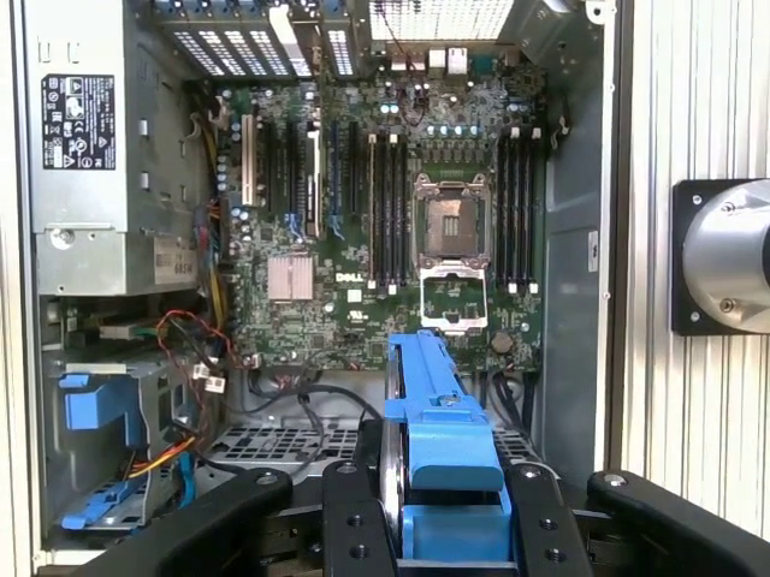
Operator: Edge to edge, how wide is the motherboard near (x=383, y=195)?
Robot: 31.3 centimetres
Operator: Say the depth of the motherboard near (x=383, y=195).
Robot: 46.1 centimetres
